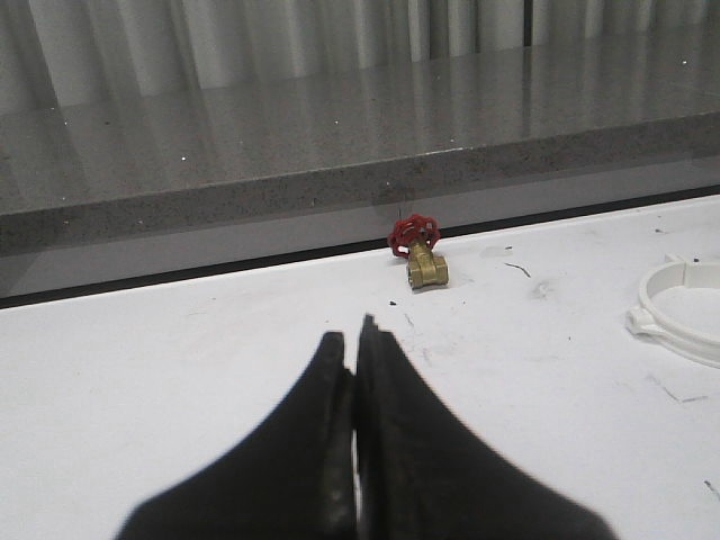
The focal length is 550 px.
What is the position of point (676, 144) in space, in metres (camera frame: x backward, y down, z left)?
(-0.580, -0.105, -0.329)

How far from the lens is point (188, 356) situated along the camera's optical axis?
17.69 inches

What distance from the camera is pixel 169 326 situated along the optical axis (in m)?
0.493

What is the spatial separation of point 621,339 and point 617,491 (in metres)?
0.141

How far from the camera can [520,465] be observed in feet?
1.041

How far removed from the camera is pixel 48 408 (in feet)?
1.337

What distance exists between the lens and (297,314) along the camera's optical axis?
48.8 centimetres

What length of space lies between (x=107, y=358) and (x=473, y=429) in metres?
0.301

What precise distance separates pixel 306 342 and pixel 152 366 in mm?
123

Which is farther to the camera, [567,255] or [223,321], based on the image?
[567,255]

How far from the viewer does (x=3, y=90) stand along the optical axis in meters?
1.081

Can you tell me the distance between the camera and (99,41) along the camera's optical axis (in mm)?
1077

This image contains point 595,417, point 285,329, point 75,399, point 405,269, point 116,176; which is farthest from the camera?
point 116,176

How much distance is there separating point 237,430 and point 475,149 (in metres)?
0.351

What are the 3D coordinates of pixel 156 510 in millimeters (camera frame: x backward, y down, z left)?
(-60, 28, 22)

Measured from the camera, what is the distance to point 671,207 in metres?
0.605

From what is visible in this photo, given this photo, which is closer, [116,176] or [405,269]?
[405,269]

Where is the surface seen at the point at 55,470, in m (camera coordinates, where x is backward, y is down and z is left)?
(-0.352, 0.143, 0.193)

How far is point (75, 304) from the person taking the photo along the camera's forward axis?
548 millimetres

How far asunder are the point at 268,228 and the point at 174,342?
0.155 meters

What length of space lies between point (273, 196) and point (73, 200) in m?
0.193

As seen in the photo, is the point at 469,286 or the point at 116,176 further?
the point at 116,176

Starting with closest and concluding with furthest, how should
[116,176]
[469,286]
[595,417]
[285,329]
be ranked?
[595,417]
[285,329]
[469,286]
[116,176]
